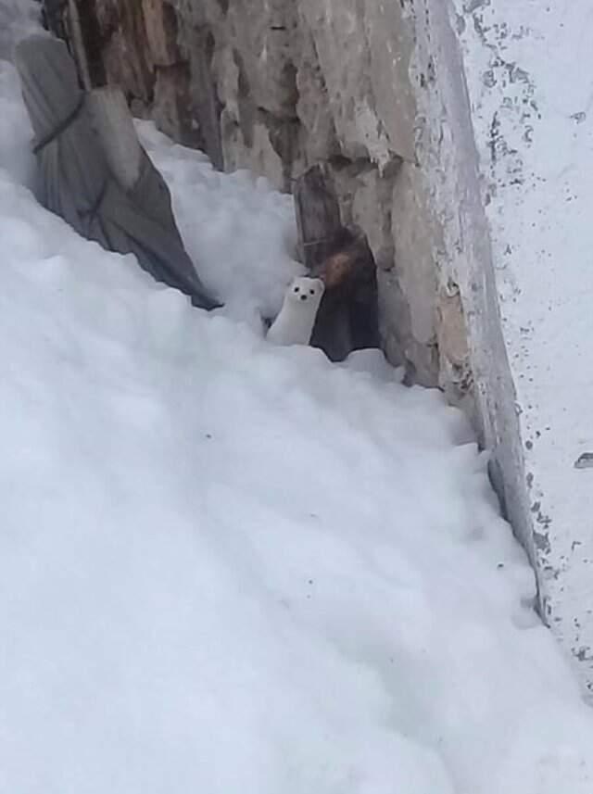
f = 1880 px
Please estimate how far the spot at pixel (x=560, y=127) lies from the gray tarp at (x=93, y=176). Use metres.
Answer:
Roughly 0.80 meters
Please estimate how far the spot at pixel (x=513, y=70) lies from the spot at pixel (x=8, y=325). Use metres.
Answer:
Roughly 0.60 meters
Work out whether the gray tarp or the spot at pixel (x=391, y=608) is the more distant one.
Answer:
The gray tarp
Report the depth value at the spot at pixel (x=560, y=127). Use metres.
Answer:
Roughly 1.73 meters
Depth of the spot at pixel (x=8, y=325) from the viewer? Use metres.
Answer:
Roughly 1.97 meters
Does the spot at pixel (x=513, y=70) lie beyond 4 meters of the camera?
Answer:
No
